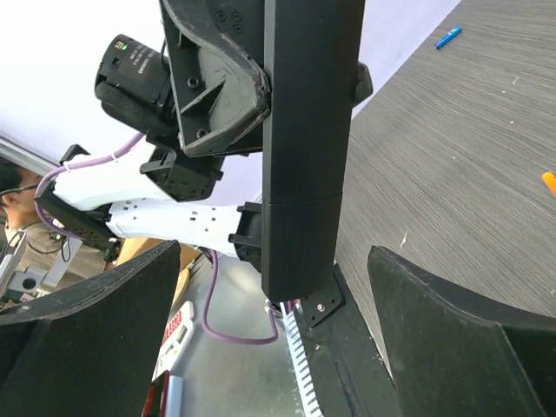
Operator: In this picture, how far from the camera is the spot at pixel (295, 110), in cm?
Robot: 13.0
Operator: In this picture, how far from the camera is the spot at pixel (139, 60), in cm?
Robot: 24.9
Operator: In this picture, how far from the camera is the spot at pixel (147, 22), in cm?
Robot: 58.6
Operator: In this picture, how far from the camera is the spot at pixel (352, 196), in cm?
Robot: 55.8
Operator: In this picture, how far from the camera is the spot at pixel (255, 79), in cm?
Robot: 12.4
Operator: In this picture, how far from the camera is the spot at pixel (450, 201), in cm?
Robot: 41.1
